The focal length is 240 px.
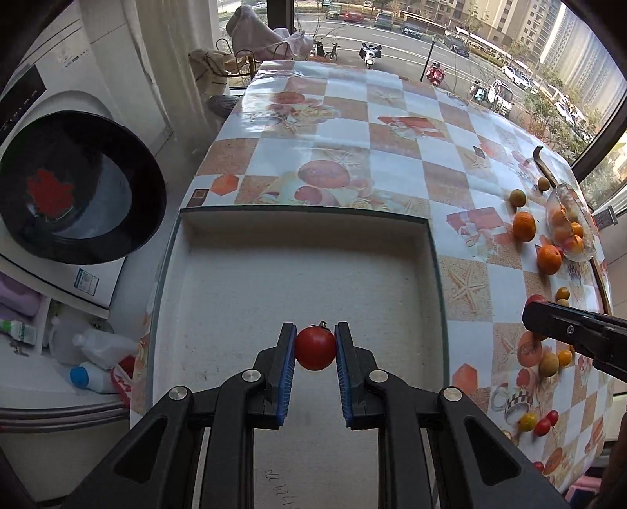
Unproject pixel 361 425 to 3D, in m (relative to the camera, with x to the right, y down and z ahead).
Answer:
(0.015, 0.051, 0.065)

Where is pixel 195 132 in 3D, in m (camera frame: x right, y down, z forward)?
(-0.535, -0.600, 0.853)

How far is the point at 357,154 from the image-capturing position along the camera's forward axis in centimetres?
25.0

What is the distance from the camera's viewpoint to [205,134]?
2.855 feet

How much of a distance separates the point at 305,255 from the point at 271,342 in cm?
7.5

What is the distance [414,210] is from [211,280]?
20.2 centimetres

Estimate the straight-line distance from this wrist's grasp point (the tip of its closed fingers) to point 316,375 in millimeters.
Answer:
55

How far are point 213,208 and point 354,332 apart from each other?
14.7 centimetres

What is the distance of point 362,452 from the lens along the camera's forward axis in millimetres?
141

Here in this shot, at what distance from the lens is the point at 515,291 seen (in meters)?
0.199

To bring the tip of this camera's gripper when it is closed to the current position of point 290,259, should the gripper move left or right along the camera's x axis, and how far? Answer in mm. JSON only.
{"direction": "left", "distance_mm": 20}

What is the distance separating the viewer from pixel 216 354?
0.543ft

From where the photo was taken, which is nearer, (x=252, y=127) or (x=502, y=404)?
(x=502, y=404)

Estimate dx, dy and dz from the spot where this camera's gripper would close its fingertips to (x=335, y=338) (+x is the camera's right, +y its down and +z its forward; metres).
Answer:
(0.010, -0.001, -0.020)

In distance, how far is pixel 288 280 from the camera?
19.0 cm

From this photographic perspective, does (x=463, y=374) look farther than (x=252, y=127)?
No

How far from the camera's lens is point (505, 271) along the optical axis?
207 mm

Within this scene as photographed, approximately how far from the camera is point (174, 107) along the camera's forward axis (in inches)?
27.42

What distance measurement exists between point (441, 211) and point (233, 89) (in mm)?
1175

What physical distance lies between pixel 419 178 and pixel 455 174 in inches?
2.42

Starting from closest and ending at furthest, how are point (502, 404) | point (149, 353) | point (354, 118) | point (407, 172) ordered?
point (149, 353)
point (502, 404)
point (407, 172)
point (354, 118)

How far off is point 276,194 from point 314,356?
16.8cm

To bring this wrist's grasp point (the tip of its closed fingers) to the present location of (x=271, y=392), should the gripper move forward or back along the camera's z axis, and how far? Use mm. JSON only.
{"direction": "back", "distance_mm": 58}

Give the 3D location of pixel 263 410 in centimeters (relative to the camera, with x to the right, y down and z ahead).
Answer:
(-1.7, 4.6, 6.6)

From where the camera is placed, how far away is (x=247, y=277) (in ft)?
0.622

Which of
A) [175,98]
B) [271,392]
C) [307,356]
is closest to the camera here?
[271,392]
